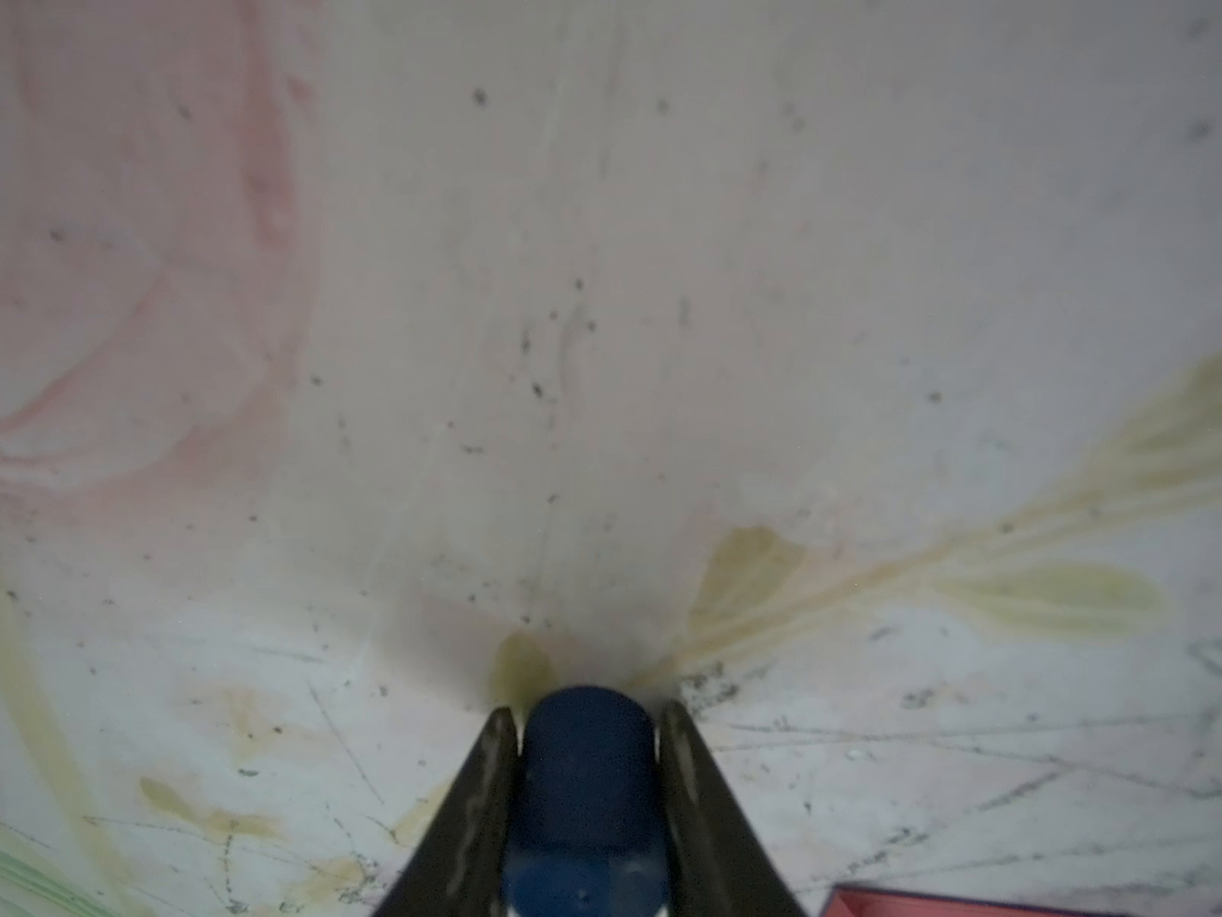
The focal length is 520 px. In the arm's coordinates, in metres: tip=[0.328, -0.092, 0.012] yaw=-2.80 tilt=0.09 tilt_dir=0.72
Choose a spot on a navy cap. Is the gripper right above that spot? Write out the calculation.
Navy cap: at (587, 779)
Where the gripper would land: (588, 737)
Error right in the picture ≈ 0.001 m
Error up in the picture ≈ 0.009 m (measured parallel to the ground, though from here the point appears below the landing spot)
Picture right, in the arm's axes = (cos(yaw), sin(yaw)) = (cos(-2.80), sin(-2.80)) = (-0.942, -0.335)
Picture up, in the arm's axes = (-sin(yaw), cos(yaw)) = (0.335, -0.942)
Move = error right × picture right + error up × picture up = 0.001 × (-0.942, -0.335) + 0.009 × (0.335, -0.942) = (0.002, -0.009) m
New position = tip + move = (0.328, -0.092) + (0.002, -0.009) = (0.330, -0.101) m
Distance to move = √(0.002² + (-0.009)²) = 0.009 m
Lined up (within 0.02 m)? 0.009 < 0.02, so yes
